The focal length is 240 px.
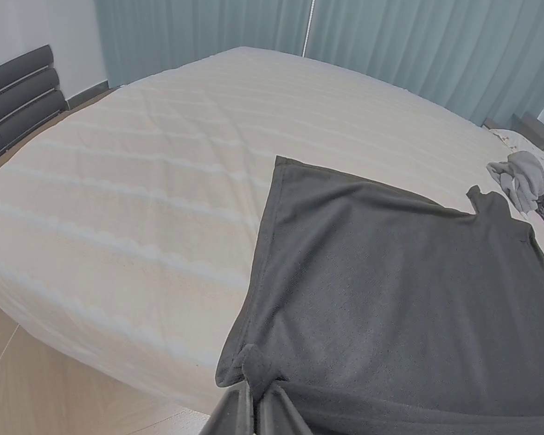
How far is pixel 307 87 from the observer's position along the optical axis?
710 millimetres

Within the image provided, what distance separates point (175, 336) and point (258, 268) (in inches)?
3.91

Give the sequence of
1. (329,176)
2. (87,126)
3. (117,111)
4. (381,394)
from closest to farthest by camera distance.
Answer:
(381,394), (329,176), (87,126), (117,111)

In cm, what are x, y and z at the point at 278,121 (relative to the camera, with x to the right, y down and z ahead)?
(1.5, -19.0, 47.4)

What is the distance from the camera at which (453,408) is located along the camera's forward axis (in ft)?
0.49

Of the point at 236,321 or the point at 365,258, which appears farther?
the point at 365,258

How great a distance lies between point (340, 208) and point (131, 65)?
228.2cm

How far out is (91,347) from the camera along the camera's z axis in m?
0.21

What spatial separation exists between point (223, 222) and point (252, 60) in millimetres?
932

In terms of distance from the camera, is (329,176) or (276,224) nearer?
(276,224)

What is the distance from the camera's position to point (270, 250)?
0.24 metres

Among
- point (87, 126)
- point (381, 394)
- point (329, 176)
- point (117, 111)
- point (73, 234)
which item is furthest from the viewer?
point (117, 111)

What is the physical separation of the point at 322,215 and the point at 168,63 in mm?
2030

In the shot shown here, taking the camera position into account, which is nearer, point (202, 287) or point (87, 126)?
point (202, 287)

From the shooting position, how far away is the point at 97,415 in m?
0.35

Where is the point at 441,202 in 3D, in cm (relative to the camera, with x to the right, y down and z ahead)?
(29.8, -3.6, 38.3)

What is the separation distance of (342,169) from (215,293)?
11.10 inches

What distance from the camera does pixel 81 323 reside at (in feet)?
0.59

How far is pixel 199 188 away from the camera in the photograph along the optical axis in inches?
11.69

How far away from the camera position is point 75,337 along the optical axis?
211 mm

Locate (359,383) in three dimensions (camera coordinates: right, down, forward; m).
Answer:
(0.075, 0.132, 0.161)

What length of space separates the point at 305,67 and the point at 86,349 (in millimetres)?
1153

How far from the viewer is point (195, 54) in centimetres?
158.8
